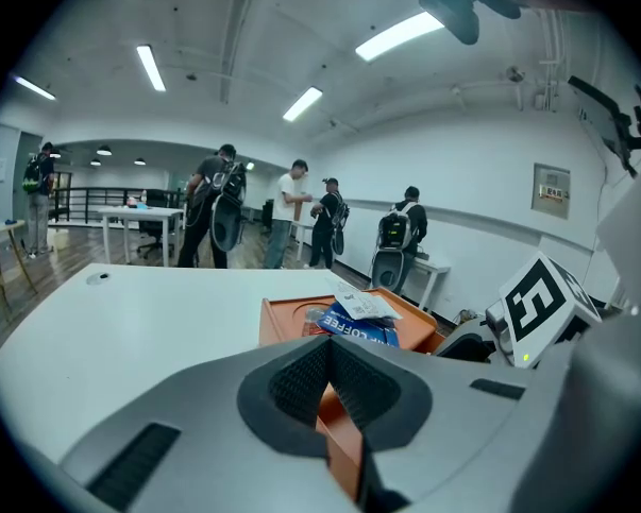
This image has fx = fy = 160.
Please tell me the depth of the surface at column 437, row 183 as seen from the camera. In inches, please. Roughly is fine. Somewhere near 73 inches.
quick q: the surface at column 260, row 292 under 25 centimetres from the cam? no
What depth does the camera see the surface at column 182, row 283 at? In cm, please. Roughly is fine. Around 31 centimetres.
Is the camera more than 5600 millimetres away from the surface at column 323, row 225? no
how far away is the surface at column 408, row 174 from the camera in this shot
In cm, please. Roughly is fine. Somewhere near 221 centimetres.
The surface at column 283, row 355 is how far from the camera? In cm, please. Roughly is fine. Roughly 7 centimetres from the viewpoint.
